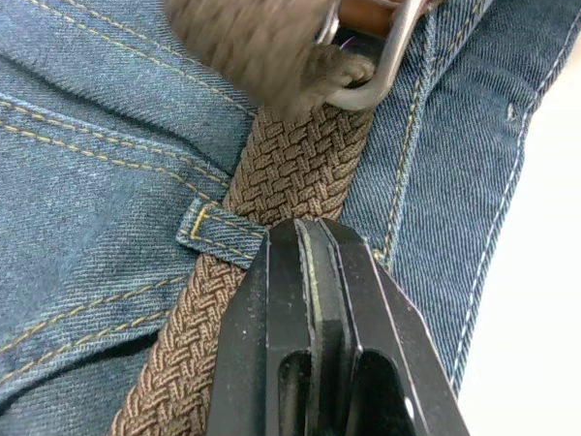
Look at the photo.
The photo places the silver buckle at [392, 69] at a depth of 8.5 cm.
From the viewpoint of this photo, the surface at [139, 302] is 8.7 cm away.
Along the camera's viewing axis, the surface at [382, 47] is 8.9 cm out.
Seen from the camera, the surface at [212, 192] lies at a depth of 10.4 cm.
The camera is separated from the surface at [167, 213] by 9.9 cm.
